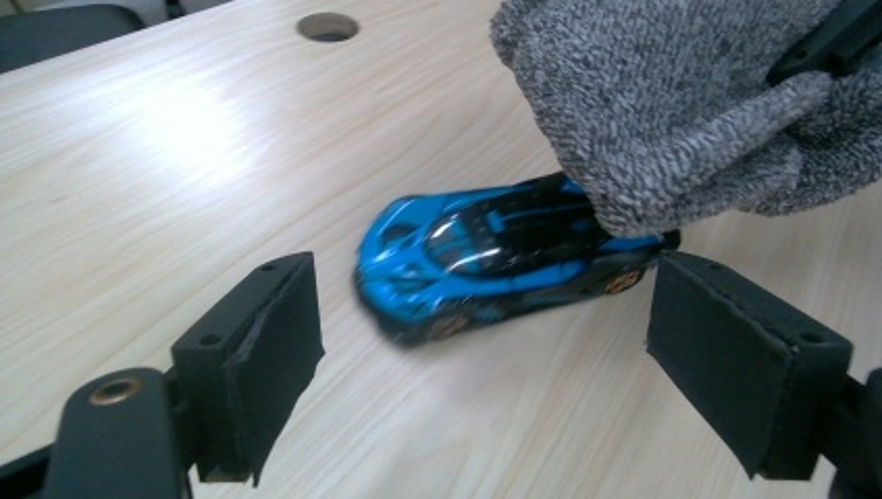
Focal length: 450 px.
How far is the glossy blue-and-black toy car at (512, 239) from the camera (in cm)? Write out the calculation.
Real size ≈ 6.0 cm
Endpoints: (499, 188), (531, 311)
Size in pixels = sqrt((531 - 499)^2 + (311 - 188)^2) = 127 px
Depth = focal length * real size / size in pixels = 450 * 6.0 / 127 = 21.3 cm
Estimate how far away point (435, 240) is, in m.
0.202
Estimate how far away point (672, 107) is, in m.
0.150
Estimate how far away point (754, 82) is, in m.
0.150
